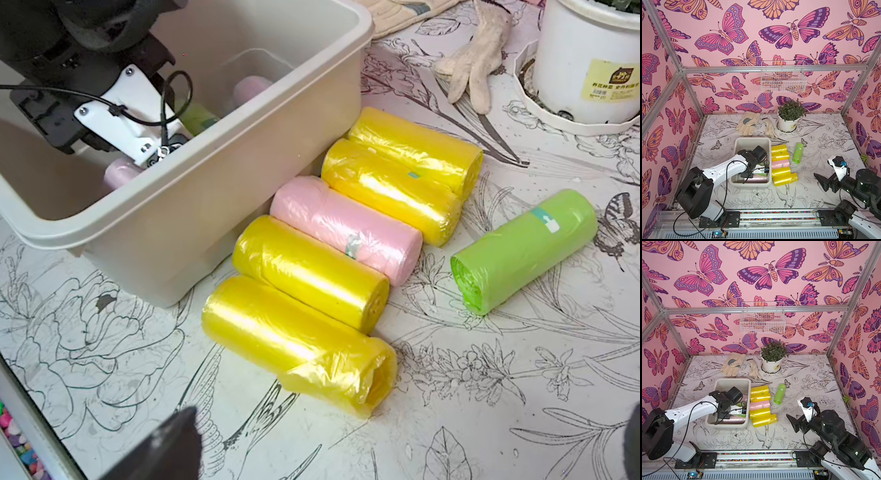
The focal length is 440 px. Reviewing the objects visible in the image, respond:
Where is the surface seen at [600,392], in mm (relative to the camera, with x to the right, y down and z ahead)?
(215, 110, 317)

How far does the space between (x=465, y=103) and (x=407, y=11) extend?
0.187 meters

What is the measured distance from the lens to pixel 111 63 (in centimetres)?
32.9

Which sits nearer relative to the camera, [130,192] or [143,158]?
[130,192]

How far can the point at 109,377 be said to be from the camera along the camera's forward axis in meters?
0.400

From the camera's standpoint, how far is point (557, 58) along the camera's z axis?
1.355ft

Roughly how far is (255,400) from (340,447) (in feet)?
0.240

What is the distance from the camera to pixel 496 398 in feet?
1.087

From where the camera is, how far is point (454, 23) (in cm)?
58.4

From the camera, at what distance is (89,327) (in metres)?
0.427

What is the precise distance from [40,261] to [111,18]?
259 millimetres

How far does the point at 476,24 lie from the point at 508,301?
0.402 metres

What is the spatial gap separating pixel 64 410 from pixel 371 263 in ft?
0.810

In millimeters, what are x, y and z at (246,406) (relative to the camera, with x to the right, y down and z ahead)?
(-49, 114, 367)

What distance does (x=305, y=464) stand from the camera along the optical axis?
1.111 ft

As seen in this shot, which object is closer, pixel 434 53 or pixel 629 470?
pixel 629 470

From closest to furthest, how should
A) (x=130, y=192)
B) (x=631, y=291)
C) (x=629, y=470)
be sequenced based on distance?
(x=629, y=470) < (x=130, y=192) < (x=631, y=291)

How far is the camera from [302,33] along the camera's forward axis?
0.450m

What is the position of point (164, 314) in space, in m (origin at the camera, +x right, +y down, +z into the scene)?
(-0.124, 0.055, 0.422)

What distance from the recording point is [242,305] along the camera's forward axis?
1.169ft

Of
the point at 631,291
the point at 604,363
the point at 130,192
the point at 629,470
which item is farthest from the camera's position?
the point at 631,291

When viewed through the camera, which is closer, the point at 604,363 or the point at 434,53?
the point at 604,363

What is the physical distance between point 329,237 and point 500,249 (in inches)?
5.67
